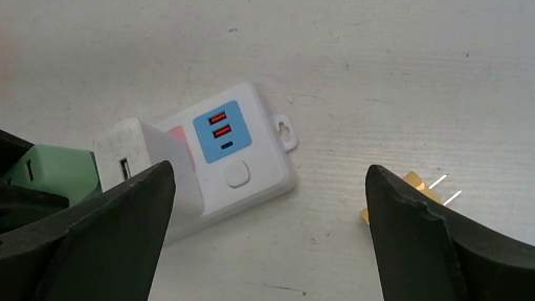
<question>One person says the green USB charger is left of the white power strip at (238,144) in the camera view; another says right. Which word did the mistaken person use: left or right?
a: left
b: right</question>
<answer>b: right</answer>
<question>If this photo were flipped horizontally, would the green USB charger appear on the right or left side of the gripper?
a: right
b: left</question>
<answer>a: right</answer>
